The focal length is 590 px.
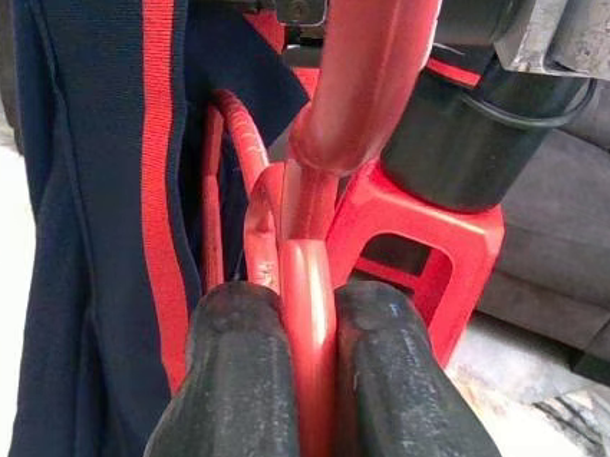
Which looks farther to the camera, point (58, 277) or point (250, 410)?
point (58, 277)

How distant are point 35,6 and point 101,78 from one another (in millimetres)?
24

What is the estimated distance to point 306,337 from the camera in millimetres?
77

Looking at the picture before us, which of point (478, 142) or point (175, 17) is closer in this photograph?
point (175, 17)

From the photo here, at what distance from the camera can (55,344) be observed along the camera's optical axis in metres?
0.207

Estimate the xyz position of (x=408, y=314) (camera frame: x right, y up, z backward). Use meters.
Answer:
(0.014, -0.012, -0.082)

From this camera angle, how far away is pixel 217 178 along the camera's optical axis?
0.198m

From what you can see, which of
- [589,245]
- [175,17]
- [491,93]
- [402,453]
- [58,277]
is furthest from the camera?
[589,245]

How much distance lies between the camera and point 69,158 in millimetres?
168

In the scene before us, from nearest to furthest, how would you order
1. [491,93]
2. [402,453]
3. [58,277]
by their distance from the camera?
[402,453]
[58,277]
[491,93]

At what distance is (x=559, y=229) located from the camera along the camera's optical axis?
1.185 metres

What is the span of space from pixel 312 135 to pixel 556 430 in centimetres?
131.8

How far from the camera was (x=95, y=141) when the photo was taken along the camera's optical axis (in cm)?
16.4

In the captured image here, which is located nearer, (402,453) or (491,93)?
(402,453)

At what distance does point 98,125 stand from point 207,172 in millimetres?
44

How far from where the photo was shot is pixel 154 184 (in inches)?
6.55

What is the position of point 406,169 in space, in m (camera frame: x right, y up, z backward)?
(0.167, 0.096, -0.990)

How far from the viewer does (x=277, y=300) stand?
3.27 inches

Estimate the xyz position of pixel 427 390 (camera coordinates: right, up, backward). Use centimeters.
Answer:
(1.4, -1.8, -6.5)

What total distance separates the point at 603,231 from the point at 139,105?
1.198 m

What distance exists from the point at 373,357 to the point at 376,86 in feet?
0.104

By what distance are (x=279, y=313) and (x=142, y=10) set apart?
10.0cm

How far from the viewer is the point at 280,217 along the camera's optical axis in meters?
0.088
